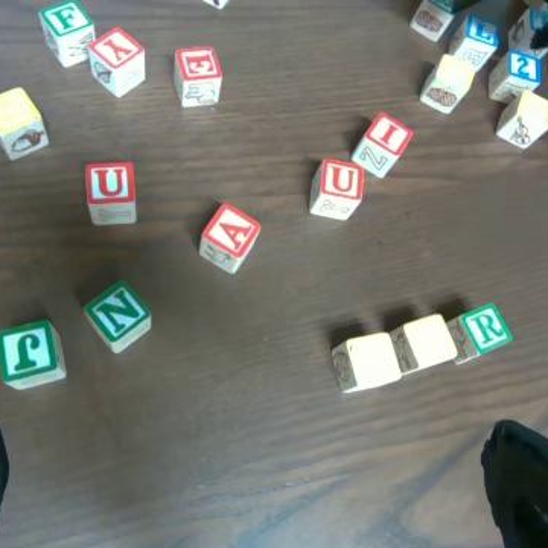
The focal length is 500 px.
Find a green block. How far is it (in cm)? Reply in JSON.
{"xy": [117, 311], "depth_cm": 28.9}
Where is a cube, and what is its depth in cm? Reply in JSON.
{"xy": [9, 108], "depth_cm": 32.4}
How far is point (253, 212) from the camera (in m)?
0.360
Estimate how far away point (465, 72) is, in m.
0.407
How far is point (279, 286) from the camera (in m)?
0.343
